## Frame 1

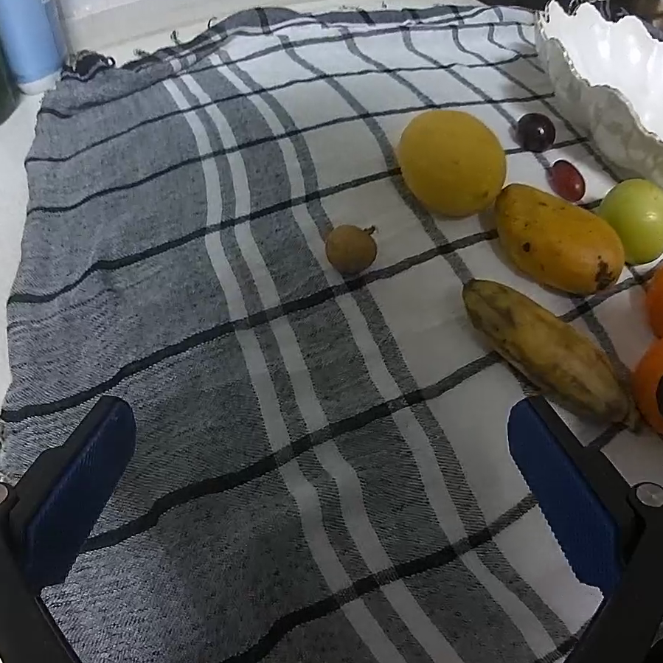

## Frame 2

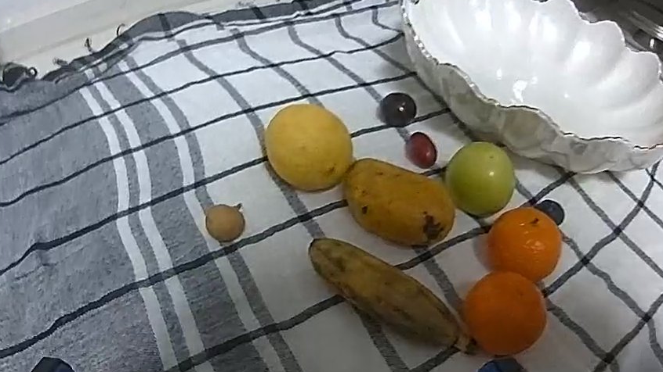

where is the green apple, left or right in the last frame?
right
